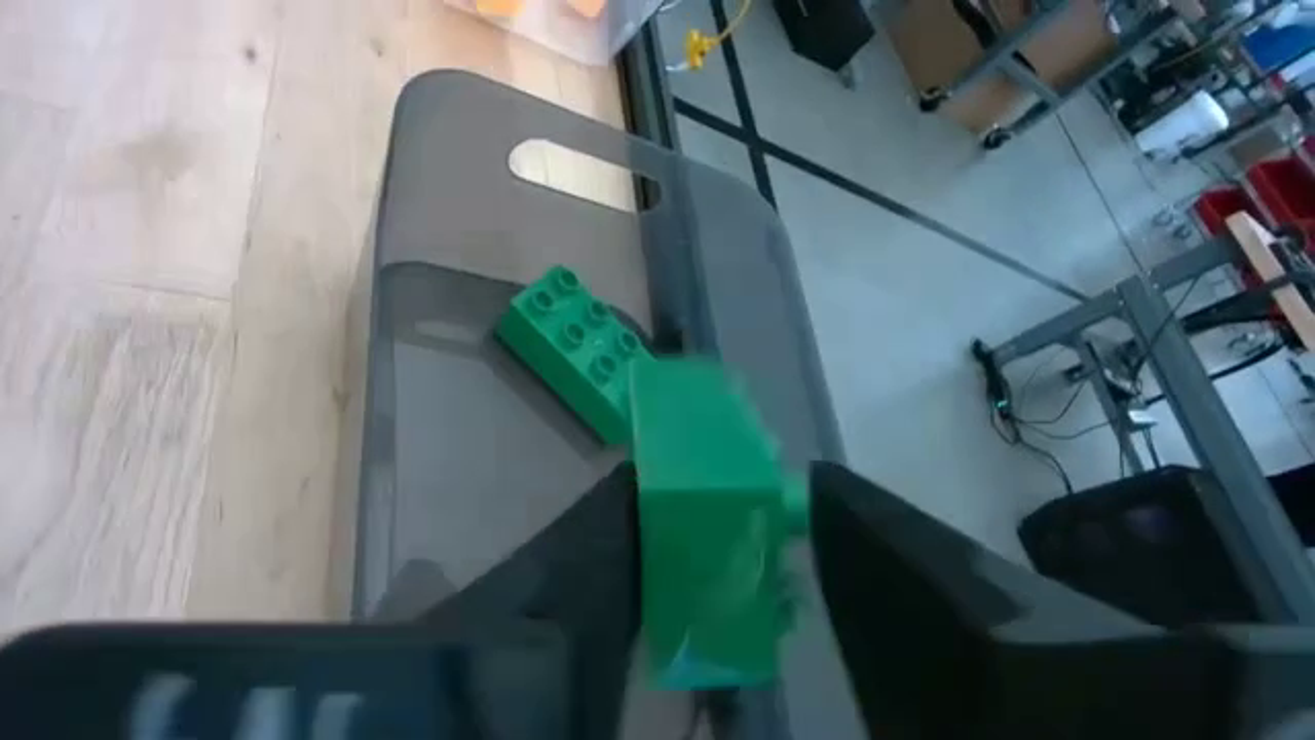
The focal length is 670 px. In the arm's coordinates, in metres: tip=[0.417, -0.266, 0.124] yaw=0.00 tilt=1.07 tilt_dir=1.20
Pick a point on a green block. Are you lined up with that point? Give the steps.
Green block: pixel (707, 537)
Spot straight below the gripper: (721, 487)
Gap right in the picture ≈ -0.011 m
Gap up in the picture ≈ -0.014 m
Picture right, in the arm's axes = (cos(yaw), sin(yaw)) = (cos(0.00), sin(0.00)) = (1.000, 0.000)
Picture up, in the arm's axes = (-sin(yaw), cos(yaw)) = (0.000, 1.000)
Move = gap right × picture right + gap up × picture up = -0.011 × (1.000, 0.000) + (-0.014) × (0.000, 1.000) = (-0.011, -0.014) m
New position = tip + move = (0.417, -0.266) + (-0.011, -0.014) = (0.406, -0.280) m
Distance to move = √((-0.011)² + (-0.014)²) = 0.018 m
Lined up (within 0.02 m)? 0.018 < 0.02, so yes
